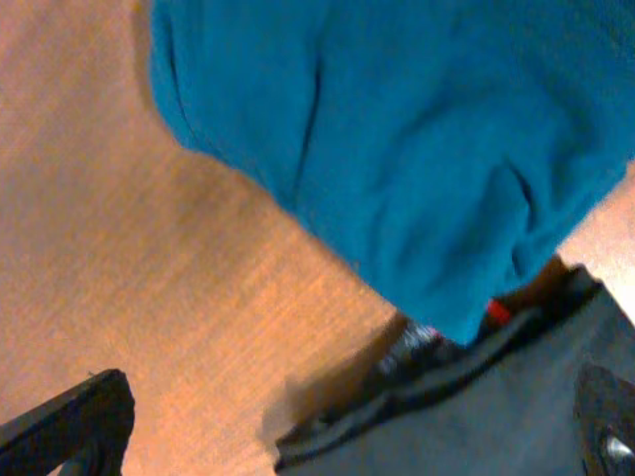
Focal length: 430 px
Are the gripper fingertips closer than 7 centimetres to the black garment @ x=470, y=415? Write 1 for yes and 0 for no.
0

